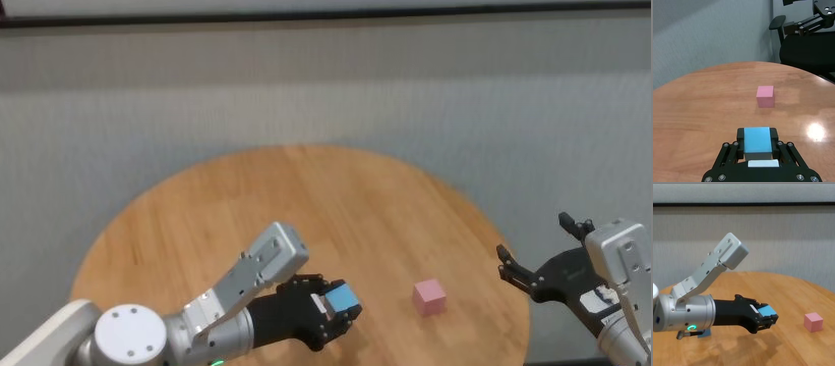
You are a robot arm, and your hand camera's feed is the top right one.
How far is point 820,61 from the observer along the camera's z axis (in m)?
0.88

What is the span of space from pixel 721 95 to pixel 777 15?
1.03 metres

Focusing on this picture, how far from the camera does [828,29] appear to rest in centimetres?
109.8

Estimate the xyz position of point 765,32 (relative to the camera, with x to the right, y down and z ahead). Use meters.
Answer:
(0.167, -0.457, 1.150)

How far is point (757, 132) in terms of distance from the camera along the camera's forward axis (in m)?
0.16

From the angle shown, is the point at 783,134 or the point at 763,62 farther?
the point at 763,62

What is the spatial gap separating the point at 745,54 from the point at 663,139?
736 millimetres

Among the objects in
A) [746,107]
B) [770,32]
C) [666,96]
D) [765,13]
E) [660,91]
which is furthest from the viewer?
[770,32]

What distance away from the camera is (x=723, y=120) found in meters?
0.29

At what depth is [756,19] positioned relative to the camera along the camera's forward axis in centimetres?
98.7

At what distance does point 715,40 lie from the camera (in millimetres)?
678

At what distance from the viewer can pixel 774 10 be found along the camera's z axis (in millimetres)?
1119

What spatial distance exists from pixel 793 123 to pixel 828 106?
7.0cm

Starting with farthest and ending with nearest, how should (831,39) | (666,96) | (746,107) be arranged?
1. (831,39)
2. (666,96)
3. (746,107)

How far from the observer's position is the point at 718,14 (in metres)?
0.67

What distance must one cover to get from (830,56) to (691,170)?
953 mm

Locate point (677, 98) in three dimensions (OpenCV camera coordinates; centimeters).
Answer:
(-17.0, 1.8, 38.2)

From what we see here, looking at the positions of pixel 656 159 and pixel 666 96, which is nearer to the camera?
pixel 656 159

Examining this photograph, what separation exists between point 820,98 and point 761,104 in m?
0.11

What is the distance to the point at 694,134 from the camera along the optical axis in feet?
0.93

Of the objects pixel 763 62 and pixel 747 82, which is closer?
pixel 747 82

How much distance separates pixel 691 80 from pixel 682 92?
0.05m

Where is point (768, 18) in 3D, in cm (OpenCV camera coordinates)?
(19.8, -57.2, 117.5)
